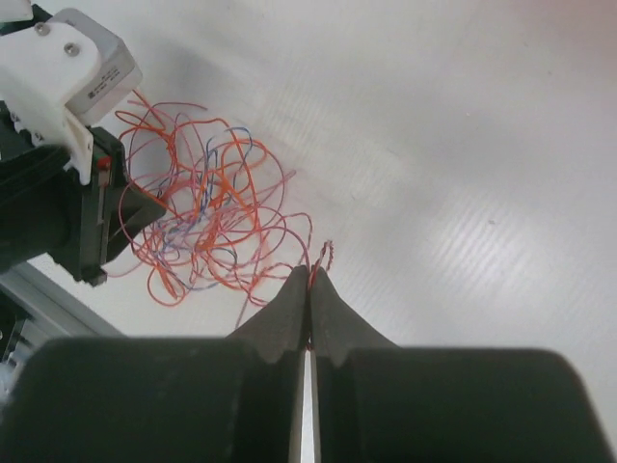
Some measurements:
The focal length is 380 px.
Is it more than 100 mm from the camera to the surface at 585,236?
yes
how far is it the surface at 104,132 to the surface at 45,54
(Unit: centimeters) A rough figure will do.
approx. 5 cm
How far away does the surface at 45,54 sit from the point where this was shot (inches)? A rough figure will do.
approx. 7 in
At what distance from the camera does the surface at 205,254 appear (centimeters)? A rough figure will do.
approx. 32 cm
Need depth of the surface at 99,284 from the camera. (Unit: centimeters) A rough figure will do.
approx. 25 cm
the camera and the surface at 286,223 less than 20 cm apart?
no
